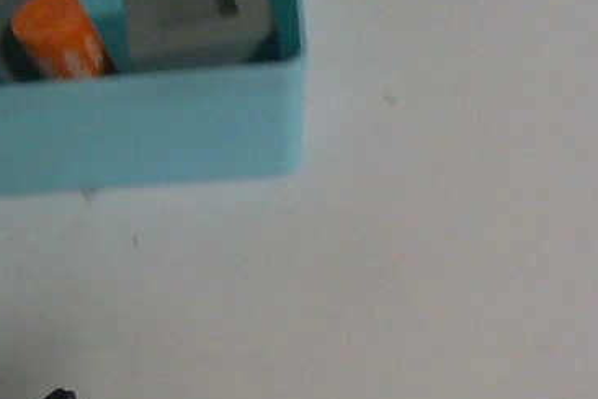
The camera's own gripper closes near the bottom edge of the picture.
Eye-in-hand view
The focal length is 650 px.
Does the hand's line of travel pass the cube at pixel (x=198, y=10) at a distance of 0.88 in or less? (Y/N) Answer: N
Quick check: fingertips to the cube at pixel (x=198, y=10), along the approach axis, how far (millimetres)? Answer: 345 mm
